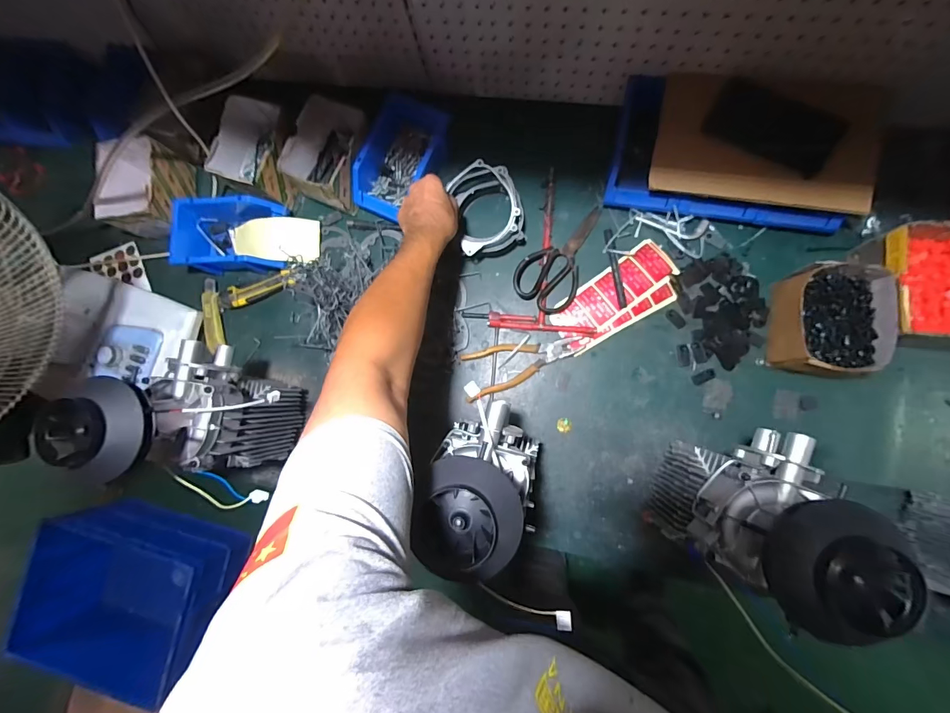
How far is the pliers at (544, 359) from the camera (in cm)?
65.8
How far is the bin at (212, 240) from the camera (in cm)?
70.4
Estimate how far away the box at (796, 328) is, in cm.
57.7
